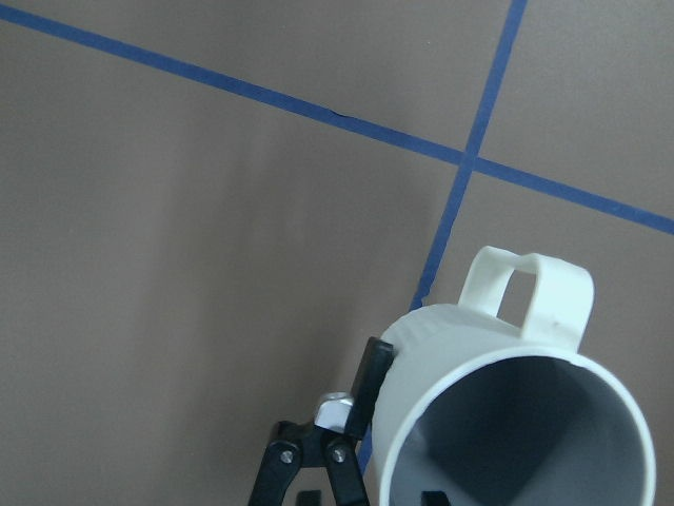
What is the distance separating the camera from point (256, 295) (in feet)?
1.17

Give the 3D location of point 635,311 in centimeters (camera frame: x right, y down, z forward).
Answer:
(21.2, 4.0, 34.8)

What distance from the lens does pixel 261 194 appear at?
0.35 metres

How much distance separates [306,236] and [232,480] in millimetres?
194

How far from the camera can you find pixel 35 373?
36.8 cm

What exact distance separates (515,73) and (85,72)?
0.30m

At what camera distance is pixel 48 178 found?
0.35 meters

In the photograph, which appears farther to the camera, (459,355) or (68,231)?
(68,231)

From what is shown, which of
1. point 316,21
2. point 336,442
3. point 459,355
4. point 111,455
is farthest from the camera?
point 111,455

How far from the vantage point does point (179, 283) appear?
0.36 meters

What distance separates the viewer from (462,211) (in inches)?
13.60

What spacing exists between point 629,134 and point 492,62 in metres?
0.11

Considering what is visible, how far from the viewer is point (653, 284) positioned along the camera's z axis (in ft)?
1.14

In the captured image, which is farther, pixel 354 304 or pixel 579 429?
pixel 354 304

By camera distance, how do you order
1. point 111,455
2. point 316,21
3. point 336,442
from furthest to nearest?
point 111,455 → point 316,21 → point 336,442

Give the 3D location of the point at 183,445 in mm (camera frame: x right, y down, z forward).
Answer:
(-116, 143, 370)

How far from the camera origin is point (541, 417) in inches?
8.16

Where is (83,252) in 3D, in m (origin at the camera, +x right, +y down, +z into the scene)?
(-0.185, -0.003, 0.357)

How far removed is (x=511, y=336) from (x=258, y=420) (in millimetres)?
248

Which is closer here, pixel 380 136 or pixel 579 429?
pixel 579 429

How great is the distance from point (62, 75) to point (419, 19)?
0.25m

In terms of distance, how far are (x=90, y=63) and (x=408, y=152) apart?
23.2 centimetres

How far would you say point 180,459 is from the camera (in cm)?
37.1
